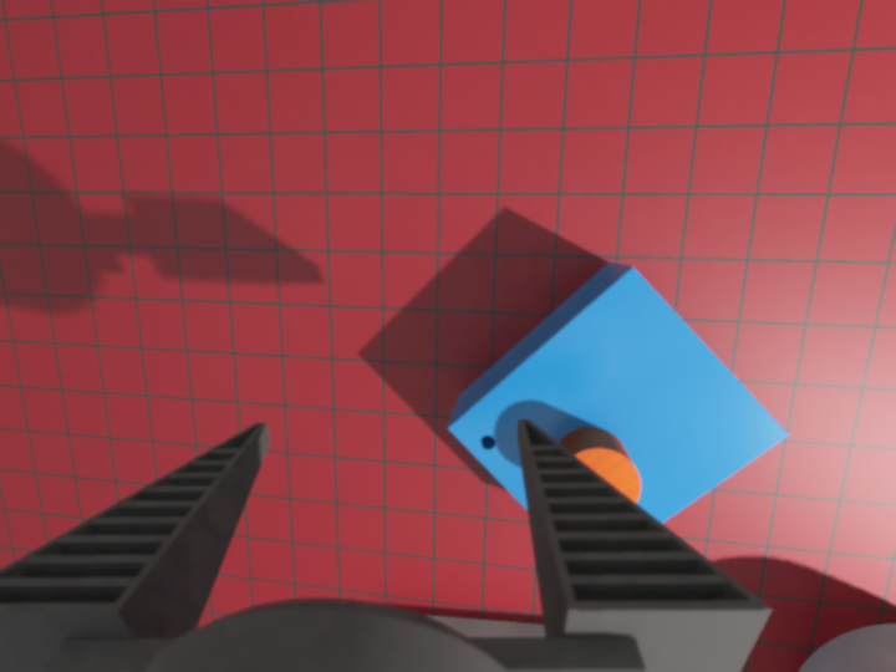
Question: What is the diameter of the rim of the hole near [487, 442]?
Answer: roughly 0.6 cm

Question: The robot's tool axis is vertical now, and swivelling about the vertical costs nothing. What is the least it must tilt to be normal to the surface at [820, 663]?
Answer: roughly 82 degrees

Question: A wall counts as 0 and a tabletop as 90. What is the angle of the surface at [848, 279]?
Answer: roughly 90 degrees

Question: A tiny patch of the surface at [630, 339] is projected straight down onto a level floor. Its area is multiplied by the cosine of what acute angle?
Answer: roughly 0 degrees

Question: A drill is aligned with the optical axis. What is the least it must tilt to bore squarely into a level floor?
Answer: roughly 14 degrees

